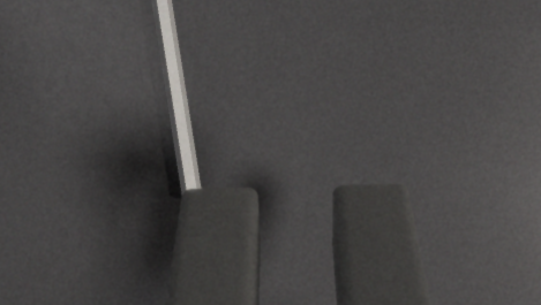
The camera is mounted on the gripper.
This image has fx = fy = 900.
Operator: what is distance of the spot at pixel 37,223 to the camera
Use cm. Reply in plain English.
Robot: The distance between the lens and the spot at pixel 37,223 is 15.7 cm.
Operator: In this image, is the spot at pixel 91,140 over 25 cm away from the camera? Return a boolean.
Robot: false
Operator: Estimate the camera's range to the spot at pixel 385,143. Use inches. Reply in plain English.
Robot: The depth of the spot at pixel 385,143 is 6.5 in.
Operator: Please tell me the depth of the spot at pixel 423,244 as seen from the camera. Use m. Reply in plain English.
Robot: The spot at pixel 423,244 is at a depth of 0.165 m.
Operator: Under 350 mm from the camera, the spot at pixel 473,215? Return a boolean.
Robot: true
